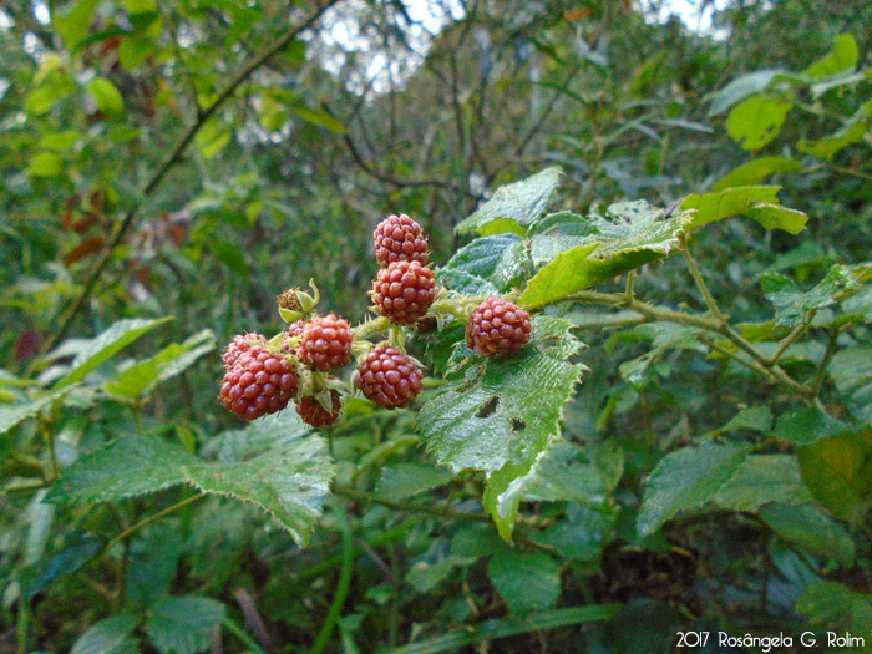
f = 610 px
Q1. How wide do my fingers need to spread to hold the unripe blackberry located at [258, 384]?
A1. approx. 15 mm

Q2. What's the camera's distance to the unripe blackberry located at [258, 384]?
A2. approx. 117 mm

